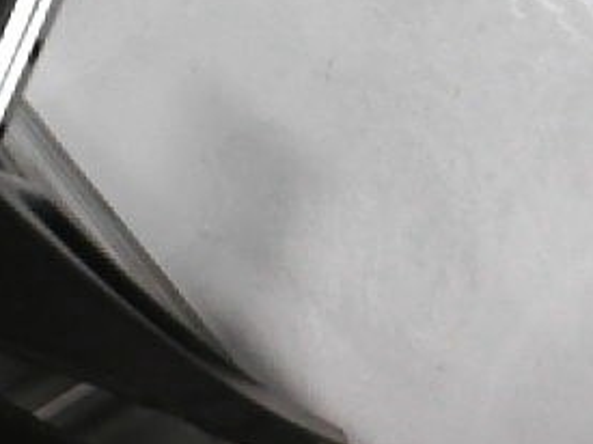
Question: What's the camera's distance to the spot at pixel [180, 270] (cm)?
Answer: About 30 cm.

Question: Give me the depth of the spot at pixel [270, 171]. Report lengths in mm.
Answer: About 271 mm.

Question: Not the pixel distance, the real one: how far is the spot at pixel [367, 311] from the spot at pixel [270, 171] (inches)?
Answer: About 2 in.

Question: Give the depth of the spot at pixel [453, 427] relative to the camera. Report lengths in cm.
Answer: About 22 cm.

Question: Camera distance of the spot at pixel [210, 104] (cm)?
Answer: About 29 cm.

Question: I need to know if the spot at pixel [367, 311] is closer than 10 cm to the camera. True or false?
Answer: False.

